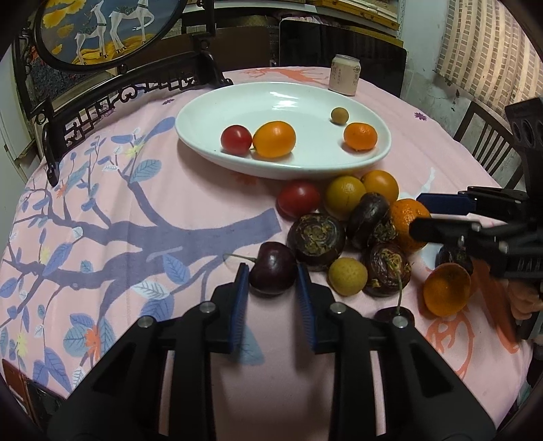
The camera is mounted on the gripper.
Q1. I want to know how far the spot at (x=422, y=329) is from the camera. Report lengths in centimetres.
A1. Approximately 10.5 cm.

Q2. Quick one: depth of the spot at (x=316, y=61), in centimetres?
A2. Approximately 176.7 cm.

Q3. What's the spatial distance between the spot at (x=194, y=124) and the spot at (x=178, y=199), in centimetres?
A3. Approximately 10.8 cm.

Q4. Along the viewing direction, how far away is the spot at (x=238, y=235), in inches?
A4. Approximately 6.0 in.

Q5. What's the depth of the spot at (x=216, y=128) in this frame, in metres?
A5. Approximately 0.238 m.

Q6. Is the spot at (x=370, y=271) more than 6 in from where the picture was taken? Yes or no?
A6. No.

